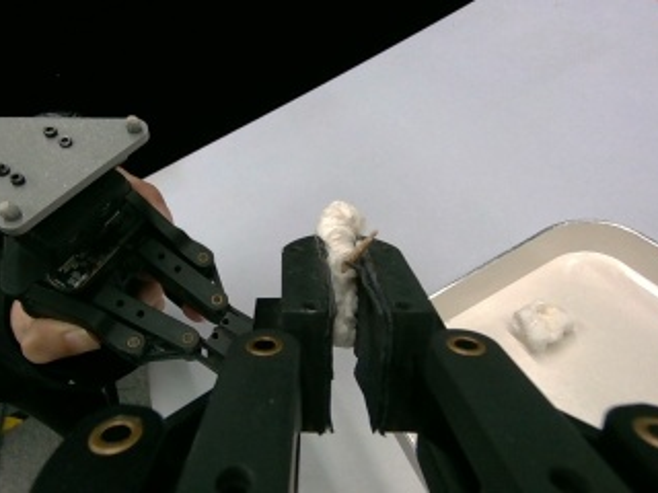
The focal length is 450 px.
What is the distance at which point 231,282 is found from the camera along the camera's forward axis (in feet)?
1.086

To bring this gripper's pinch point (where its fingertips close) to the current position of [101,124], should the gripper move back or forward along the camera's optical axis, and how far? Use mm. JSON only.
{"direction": "forward", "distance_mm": 46}

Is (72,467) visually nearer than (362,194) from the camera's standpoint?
Yes

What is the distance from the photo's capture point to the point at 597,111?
12.89 inches

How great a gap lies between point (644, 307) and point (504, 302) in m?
0.061

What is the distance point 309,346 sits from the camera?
79 mm

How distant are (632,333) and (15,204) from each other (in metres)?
0.259

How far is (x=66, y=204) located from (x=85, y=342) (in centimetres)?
6.7

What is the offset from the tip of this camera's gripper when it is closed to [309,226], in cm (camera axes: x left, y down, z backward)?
(1.6, -2.2, -23.4)

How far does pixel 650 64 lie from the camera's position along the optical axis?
1.121 ft

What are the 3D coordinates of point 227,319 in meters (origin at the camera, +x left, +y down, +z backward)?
(0.046, 0.033, -0.199)

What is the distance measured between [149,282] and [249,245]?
5.83 inches

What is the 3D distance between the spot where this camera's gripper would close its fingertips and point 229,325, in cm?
10.2

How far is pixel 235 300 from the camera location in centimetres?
31.7

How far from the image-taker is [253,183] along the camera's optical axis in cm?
41.2

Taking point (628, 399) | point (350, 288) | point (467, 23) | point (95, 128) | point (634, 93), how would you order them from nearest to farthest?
point (350, 288), point (95, 128), point (628, 399), point (634, 93), point (467, 23)

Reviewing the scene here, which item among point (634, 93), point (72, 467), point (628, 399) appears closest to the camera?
point (72, 467)

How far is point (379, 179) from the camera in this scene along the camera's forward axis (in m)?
0.357

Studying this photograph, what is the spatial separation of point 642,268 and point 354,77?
351 millimetres

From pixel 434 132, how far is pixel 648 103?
0.464 feet

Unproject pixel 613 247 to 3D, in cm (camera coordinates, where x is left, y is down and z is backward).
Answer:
(-14.6, 0.1, -24.0)

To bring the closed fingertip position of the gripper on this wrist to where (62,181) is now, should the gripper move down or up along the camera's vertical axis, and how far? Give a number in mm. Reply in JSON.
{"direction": "up", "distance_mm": 28}

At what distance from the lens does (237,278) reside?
333 mm

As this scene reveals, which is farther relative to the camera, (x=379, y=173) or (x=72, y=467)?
(x=379, y=173)

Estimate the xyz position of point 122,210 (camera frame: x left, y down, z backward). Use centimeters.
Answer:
(9.0, -1.6, -18.9)

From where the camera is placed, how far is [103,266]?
0.185 meters
